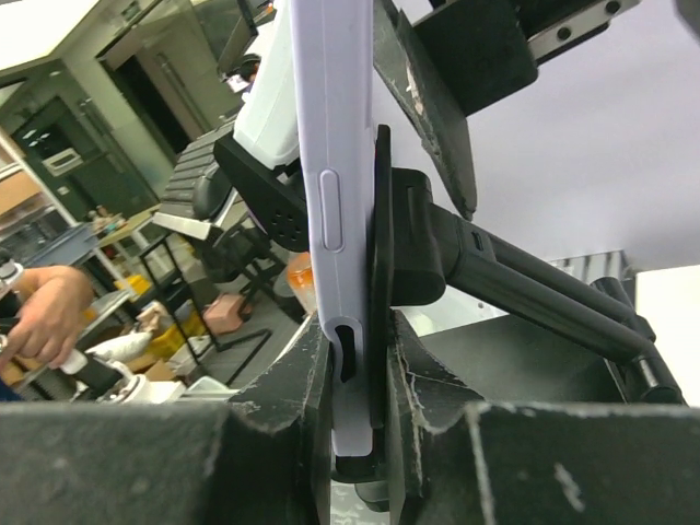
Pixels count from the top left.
(1) Depth-wise, which is further back, the surface at (186, 265) or the surface at (572, 126)? Return JSON.
Solution: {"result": "surface at (186, 265)"}
(2) Depth-wise, which is further back, the surface at (171, 136) or the surface at (160, 327)? Return JSON.
Solution: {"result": "surface at (171, 136)"}
(3) Depth-wise, which is further back, the surface at (182, 97) or the surface at (118, 304)? Return JSON.
Solution: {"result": "surface at (182, 97)"}
